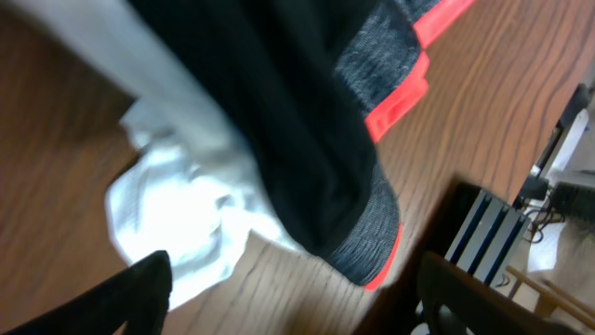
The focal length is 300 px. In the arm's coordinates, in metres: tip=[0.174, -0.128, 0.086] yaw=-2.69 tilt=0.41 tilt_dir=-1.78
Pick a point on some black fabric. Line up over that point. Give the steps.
Black fabric: pixel (238, 41)
Going straight down, the gripper lands at: (261, 218)
Gap right in the image ≈ -0.013 m
Gap up in the image ≈ 0.083 m
Image right, in the arm's axes = (cos(yaw), sin(yaw)) = (cos(-2.69), sin(-2.69)) = (-0.900, -0.436)
Image up, in the arm's axes = (-sin(yaw), cos(yaw)) = (0.436, -0.900)
Move = gap right × image right + gap up × image up = -0.013 × (-0.900, -0.436) + 0.083 × (0.436, -0.900) = (0.048, -0.069) m
New position = tip + move = (0.174, -0.128) + (0.048, -0.069) = (0.222, -0.197) m
Distance to move = √(0.048² + (-0.069)²) = 0.084 m
Lined up to begin with (within 0.02 m)? 0.084 ≥ 0.02, so no
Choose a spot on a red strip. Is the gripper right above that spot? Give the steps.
Red strip: pixel (373, 285)
Going straight down, the gripper lands at: (261, 218)
Gap right in the image ≈ 0.061 m
Gap up in the image ≈ -0.040 m
Image right, in the arm's axes = (cos(yaw), sin(yaw)) = (cos(-2.69), sin(-2.69)) = (-0.900, -0.436)
Image up, in the arm's axes = (-sin(yaw), cos(yaw)) = (0.436, -0.900)
Move = gap right × image right + gap up × image up = 0.061 × (-0.900, -0.436) + (-0.040) × (0.436, -0.900) = (-0.072, 0.009) m
New position = tip + move = (0.174, -0.128) + (-0.072, 0.009) = (0.102, -0.119) m
Distance to move = √((-0.072)² + 0.009²) = 0.073 m
Lined up (within 0.02 m)? 0.073 ≥ 0.02, so no
